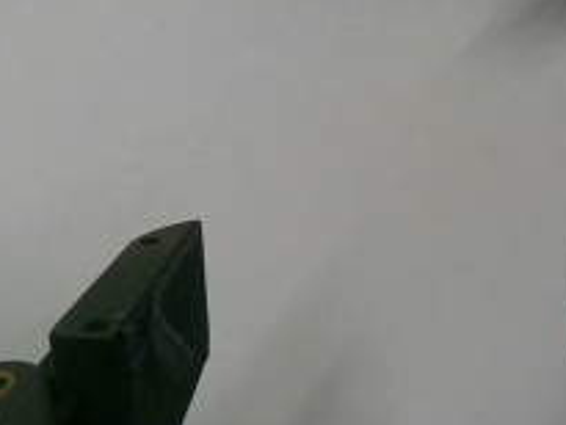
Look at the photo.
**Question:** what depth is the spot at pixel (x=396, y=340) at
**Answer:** 0.178 m

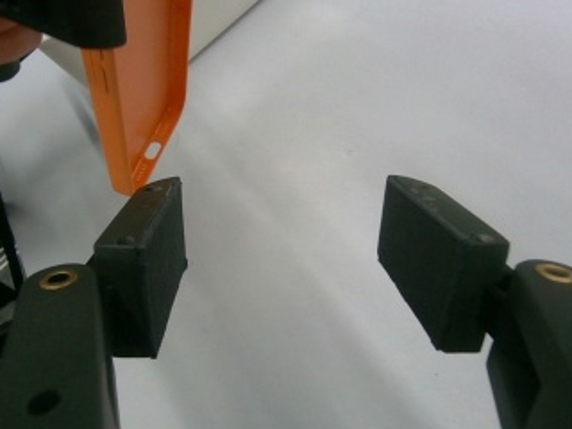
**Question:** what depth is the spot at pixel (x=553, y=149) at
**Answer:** 0.219 m

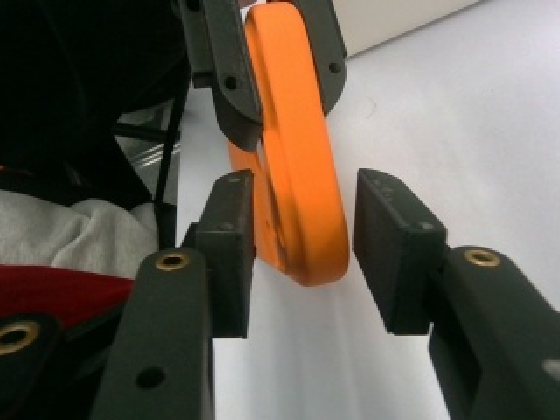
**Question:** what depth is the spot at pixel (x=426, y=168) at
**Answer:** 0.235 m

